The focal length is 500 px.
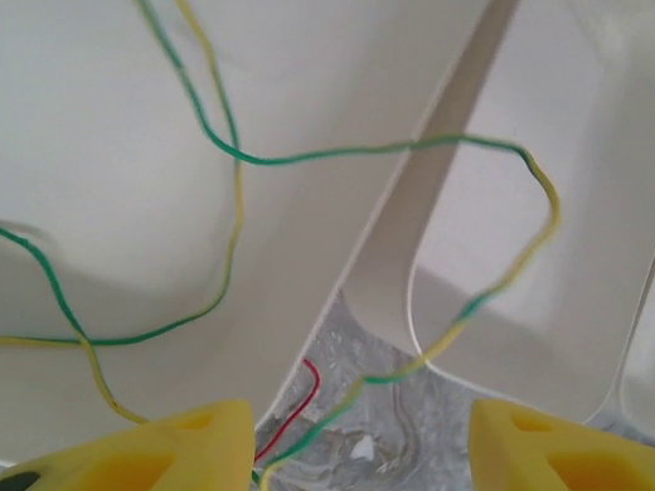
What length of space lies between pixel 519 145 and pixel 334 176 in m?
0.208

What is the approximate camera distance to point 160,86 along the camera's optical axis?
0.233 metres

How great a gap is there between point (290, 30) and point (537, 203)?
26.2 cm

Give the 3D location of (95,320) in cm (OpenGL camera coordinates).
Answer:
(-10.7, -3.5, -23.3)

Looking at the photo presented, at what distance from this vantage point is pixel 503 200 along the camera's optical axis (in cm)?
38.7

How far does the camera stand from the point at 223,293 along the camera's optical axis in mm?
265

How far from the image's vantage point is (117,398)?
9.57 inches

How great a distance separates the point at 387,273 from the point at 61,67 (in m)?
0.173

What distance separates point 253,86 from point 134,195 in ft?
0.269

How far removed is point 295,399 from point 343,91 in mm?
184

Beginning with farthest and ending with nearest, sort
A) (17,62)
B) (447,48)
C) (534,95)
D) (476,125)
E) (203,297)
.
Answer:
(534,95) → (476,125) → (203,297) → (447,48) → (17,62)

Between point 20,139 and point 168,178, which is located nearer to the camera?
point 20,139

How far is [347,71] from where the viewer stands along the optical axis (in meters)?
0.277

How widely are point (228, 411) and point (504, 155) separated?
0.349 meters

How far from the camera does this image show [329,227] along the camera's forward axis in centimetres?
24.0

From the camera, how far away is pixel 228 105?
0.251m

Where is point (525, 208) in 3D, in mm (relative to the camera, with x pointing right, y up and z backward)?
(166, 31, -405)

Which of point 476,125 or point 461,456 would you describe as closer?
point 476,125

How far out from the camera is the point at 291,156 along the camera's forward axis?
0.270 meters

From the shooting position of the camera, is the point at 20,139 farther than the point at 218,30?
No

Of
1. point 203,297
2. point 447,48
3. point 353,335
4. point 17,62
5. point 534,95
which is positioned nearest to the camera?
point 17,62

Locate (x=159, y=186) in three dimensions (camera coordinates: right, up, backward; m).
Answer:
(-0.080, 0.028, -0.238)

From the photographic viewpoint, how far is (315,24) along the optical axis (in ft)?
0.887
